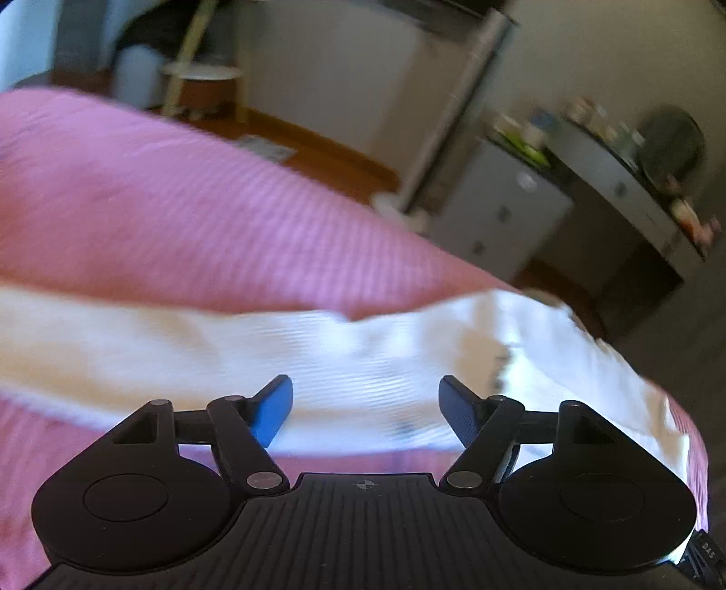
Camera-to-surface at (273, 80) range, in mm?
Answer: Looks like 1503 mm.
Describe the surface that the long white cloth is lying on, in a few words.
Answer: A pink fabric cover
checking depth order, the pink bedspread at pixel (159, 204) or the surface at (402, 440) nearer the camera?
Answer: The surface at (402, 440) is the nearer one.
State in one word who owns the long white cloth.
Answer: Unknown
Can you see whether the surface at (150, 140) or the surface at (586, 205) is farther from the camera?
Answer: Looks like the surface at (586, 205).
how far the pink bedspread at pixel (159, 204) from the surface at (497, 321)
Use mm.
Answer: Around 333 mm.
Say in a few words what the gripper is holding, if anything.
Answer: Nothing, its fingers are open
